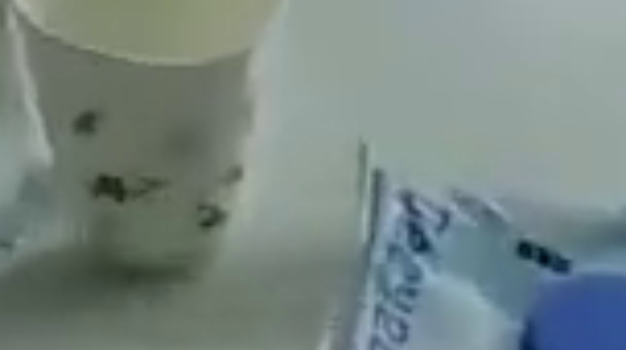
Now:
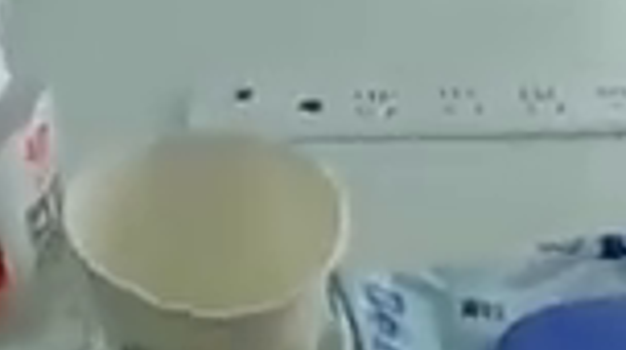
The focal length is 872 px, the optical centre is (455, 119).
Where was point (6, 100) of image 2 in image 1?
out of view
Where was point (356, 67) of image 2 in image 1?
out of view
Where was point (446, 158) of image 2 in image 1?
out of view
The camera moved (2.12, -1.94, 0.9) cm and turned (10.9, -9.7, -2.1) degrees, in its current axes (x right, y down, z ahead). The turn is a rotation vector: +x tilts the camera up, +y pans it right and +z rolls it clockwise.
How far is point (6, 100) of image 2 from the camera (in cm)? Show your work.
In image 1: out of view, so can't triangulate
Depth by eye ≈ 16.3 cm
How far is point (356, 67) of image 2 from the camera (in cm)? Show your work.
In image 1: out of view, so can't triangulate
Depth by eye ≈ 43.9 cm
